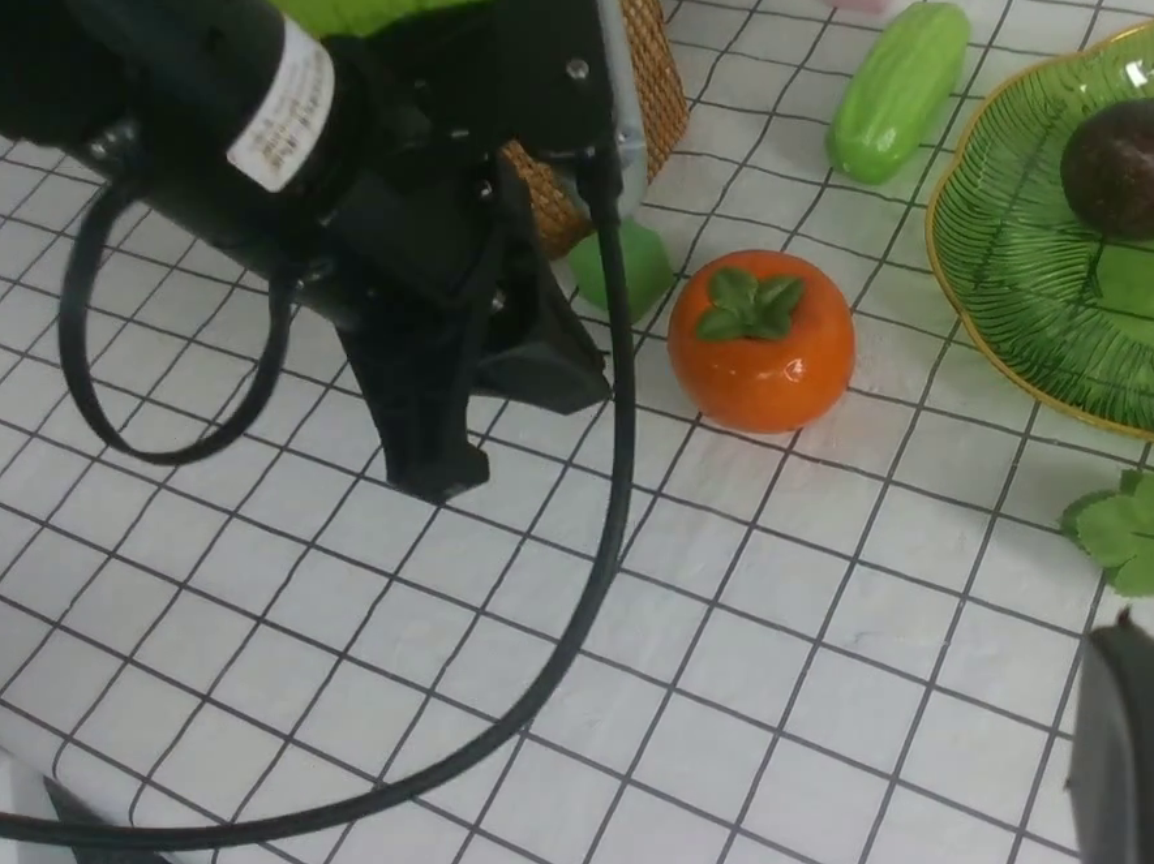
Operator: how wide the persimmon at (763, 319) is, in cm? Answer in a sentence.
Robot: Width-wise, the persimmon at (763, 319) comes in at 8.0cm.
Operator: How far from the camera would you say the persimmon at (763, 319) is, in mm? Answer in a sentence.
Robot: The persimmon at (763, 319) is at a depth of 499mm.
